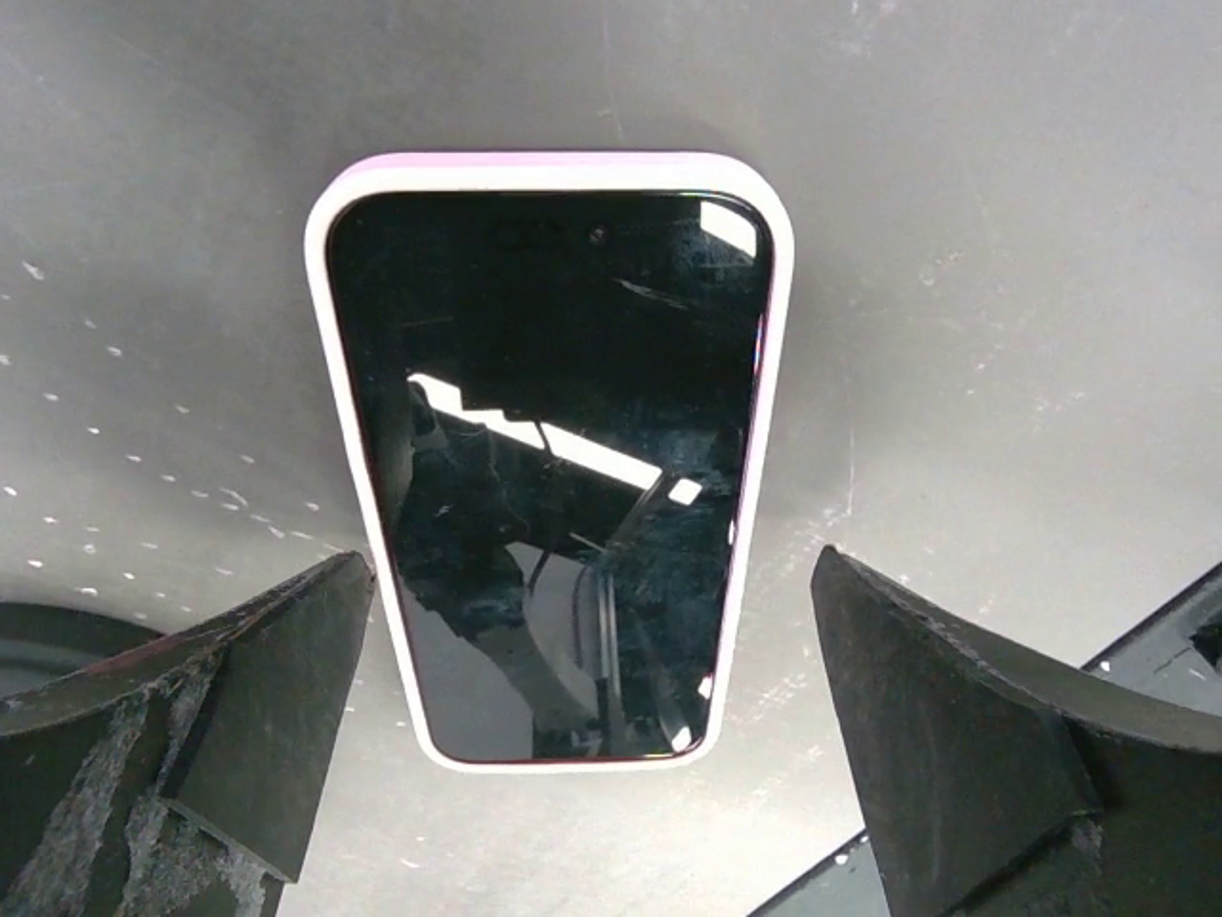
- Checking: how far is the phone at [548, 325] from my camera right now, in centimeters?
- It's about 12.8 centimeters away.
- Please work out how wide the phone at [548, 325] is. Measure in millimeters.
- I'd estimate 79 millimeters.
